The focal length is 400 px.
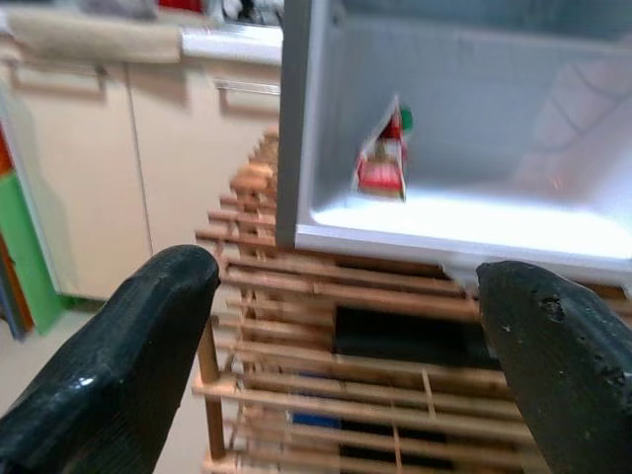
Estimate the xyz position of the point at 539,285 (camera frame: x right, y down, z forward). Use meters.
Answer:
(0.043, 0.010, 0.076)

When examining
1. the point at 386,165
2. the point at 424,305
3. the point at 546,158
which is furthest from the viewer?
the point at 546,158

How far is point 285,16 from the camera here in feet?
1.05

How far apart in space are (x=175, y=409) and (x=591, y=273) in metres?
0.46

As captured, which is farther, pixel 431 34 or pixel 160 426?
pixel 431 34

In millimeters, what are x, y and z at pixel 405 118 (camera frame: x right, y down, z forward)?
(100, -128, 447)

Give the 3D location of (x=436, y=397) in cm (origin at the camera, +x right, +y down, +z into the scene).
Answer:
(15.4, 21.1, 50.8)

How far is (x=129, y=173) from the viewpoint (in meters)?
0.90

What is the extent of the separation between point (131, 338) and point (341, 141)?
47.7cm

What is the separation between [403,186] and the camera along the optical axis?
0.46 meters

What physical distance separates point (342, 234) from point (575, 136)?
361 mm

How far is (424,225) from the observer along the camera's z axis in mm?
433

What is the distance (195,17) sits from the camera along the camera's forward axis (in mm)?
1006

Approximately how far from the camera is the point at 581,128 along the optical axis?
0.52 m

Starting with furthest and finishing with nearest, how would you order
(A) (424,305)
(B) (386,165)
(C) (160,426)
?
(B) (386,165), (A) (424,305), (C) (160,426)

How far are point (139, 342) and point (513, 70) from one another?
57.3cm

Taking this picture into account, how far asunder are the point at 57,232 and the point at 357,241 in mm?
895

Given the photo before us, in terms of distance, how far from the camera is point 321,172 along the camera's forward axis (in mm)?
431

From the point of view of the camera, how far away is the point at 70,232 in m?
0.99

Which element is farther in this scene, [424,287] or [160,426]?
[424,287]

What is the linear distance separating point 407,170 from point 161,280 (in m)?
0.51

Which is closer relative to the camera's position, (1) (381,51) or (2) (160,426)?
(2) (160,426)

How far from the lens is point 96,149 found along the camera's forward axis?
88.1 cm
